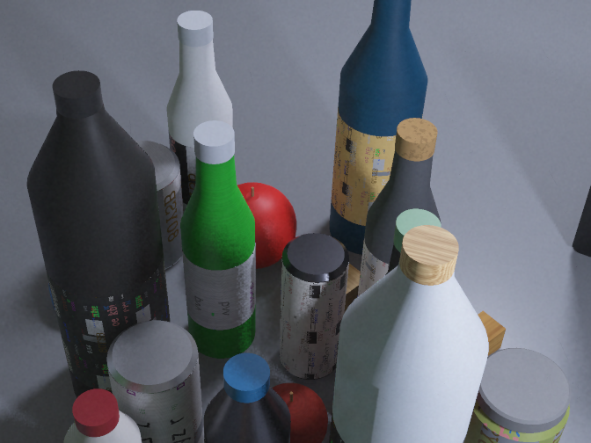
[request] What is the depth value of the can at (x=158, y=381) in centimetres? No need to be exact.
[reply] 67
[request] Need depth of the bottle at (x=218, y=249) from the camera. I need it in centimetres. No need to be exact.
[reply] 74
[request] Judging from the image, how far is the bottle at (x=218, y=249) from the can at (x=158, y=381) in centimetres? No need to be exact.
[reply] 12
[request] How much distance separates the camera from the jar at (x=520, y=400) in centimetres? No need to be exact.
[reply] 69
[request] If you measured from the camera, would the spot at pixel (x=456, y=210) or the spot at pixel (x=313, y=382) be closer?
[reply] spot at pixel (x=313, y=382)
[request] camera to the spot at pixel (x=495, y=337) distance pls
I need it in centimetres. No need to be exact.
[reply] 83
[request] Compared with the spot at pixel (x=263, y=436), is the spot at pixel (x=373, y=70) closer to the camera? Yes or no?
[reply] No.
